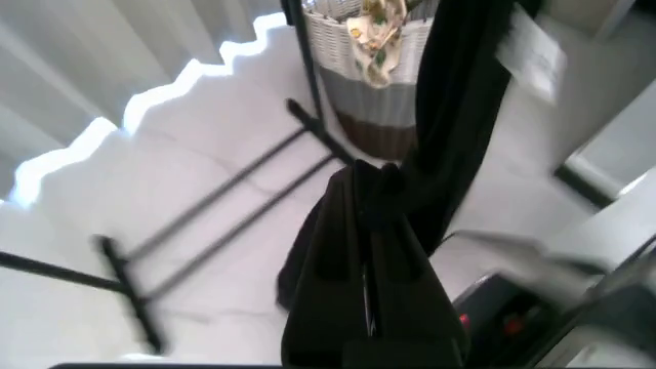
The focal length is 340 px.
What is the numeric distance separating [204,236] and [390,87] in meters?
0.660

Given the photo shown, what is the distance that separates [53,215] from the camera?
1.054 m

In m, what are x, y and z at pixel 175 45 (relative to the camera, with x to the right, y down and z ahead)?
(-0.540, -0.499, 1.185)

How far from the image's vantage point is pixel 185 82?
1259 mm

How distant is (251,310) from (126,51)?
3.036 feet

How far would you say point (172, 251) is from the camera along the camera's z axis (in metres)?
0.961

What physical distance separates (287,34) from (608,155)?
3.668ft

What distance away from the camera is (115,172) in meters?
1.109

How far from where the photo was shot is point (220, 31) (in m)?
1.245

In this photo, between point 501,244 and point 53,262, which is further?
point 53,262

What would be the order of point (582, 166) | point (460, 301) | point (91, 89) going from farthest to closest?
point (91, 89), point (582, 166), point (460, 301)

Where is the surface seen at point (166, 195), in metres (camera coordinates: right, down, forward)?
(-0.507, 0.033, 1.052)

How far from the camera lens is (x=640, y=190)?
88.7cm

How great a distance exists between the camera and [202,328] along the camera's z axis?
2.792 ft

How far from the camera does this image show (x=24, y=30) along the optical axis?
0.879m

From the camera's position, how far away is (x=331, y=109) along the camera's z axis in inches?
39.48

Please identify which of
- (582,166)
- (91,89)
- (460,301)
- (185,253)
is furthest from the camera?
(91,89)

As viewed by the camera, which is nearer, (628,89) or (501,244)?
(501,244)

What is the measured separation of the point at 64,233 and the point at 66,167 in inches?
9.89

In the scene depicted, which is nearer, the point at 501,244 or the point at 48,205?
the point at 501,244

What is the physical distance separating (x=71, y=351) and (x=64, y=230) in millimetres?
372

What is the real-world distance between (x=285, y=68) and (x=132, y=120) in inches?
23.16

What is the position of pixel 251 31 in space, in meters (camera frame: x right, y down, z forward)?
(-0.297, -0.608, 1.314)
